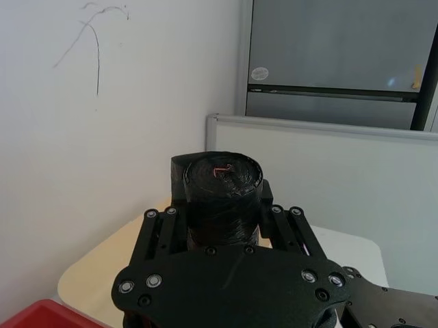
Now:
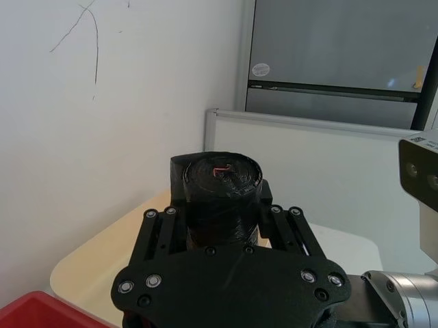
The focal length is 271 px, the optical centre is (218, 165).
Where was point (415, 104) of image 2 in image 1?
[414, 104]
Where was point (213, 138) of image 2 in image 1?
[214, 142]
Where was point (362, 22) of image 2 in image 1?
[359, 24]
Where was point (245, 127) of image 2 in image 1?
[245, 131]
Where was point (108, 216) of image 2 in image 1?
[113, 224]
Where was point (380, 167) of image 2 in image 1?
[380, 168]
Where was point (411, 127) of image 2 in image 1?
[411, 127]
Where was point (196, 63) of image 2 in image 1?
[196, 70]
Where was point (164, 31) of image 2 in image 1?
[163, 41]
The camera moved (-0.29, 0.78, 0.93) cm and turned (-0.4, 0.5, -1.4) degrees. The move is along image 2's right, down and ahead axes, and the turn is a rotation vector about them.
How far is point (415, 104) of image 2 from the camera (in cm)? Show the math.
In image 1: (414, 104)
Lens distortion: small
Corrected for the turn = (414, 104) rotated by (0.4, -0.5, 1.4) degrees = (412, 107)
Disparity in x = 412 - 415 = -3 px, too small to triangulate
Depth ≈ 97.5 cm
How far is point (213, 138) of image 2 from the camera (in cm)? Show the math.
In image 1: (214, 142)
Lens distortion: small
Corrected for the turn = (214, 142) rotated by (0.4, -0.5, 1.4) degrees = (212, 140)
Disparity in y = 140 - 138 = 2 px, too small to triangulate
Depth ≈ 90.0 cm
